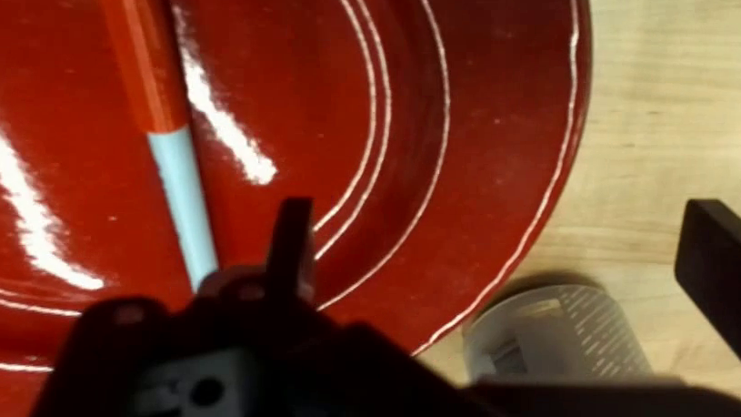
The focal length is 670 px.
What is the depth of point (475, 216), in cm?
19.5
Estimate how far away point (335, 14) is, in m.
0.16
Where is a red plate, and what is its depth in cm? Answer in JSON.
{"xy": [484, 2], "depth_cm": 15.2}
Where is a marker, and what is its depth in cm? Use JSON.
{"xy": [143, 30], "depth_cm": 14.8}
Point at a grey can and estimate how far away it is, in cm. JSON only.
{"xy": [547, 330], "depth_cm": 24.0}
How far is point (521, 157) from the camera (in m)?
0.18
